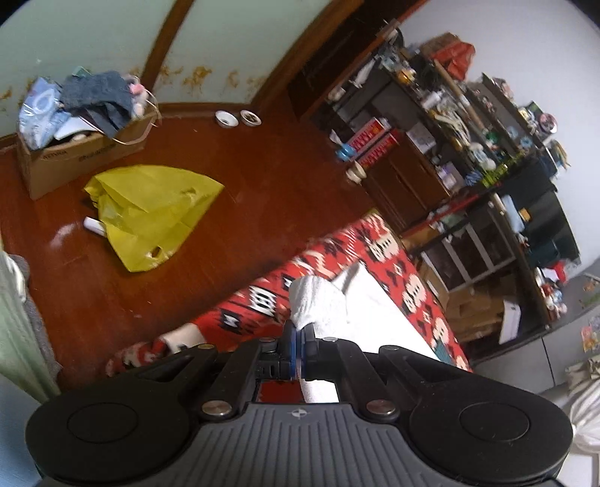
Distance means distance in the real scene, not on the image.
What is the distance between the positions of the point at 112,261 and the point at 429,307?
858 millimetres

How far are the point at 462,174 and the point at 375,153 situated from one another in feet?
2.12

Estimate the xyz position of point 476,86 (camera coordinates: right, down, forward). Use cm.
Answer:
(125.9, -124.9, 139.4)

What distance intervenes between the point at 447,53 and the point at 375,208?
128.1 centimetres

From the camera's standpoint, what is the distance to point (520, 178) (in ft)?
3.97

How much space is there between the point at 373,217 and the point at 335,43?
1.84 metres

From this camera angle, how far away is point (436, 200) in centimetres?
162.0

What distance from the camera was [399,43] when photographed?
1.52 meters

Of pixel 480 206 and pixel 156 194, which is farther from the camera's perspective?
pixel 480 206

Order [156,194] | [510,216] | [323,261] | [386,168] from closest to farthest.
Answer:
[323,261] < [156,194] < [510,216] < [386,168]

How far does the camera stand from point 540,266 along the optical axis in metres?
1.26

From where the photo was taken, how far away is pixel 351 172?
6.055 ft

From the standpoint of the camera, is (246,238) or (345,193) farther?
(345,193)

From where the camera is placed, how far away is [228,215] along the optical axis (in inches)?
40.52

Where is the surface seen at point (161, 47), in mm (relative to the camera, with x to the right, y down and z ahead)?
(-517, -796, 704)

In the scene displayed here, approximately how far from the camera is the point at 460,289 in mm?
1856

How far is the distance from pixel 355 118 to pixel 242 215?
5.372 feet

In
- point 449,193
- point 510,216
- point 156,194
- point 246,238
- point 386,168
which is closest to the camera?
point 156,194

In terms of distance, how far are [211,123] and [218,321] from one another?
1.27m

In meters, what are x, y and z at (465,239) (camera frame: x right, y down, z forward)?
(1.197, -0.157, 1.759)

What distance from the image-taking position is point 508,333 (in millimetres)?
1452

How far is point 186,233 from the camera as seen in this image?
77.1 cm

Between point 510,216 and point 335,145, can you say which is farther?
point 335,145
